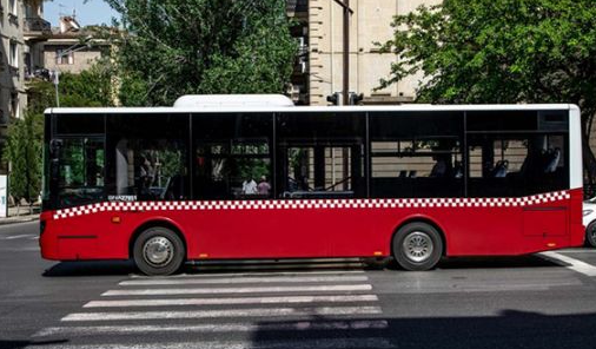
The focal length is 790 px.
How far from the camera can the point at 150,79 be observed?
32.0m

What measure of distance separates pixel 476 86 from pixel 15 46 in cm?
4089

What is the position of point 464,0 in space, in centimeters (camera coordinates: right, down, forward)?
(462, -482, 2165)

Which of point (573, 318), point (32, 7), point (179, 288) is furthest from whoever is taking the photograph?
point (32, 7)

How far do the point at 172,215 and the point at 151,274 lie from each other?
1.12 m

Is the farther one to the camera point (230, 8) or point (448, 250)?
point (230, 8)

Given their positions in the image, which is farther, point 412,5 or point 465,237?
point 412,5

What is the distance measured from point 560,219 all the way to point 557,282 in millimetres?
1838

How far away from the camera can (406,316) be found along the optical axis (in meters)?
9.47

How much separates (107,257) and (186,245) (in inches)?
52.9

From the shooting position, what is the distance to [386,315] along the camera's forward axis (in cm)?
958

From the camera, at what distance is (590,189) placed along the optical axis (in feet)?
74.6

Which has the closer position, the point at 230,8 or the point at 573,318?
the point at 573,318

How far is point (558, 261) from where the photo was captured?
14.8 meters

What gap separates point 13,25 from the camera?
174 ft

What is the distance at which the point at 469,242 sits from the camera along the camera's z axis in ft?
44.6

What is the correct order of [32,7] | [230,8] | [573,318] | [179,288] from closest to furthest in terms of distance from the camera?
[573,318] → [179,288] → [230,8] → [32,7]

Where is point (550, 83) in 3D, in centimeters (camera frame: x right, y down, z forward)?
(710, -257, 2189)

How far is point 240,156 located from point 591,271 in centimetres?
625

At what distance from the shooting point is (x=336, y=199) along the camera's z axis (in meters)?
13.5

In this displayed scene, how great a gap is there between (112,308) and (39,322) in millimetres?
1107

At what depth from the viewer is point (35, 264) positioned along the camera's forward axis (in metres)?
16.4

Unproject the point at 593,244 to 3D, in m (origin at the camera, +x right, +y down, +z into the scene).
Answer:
(6.45, 1.53, 17.04)
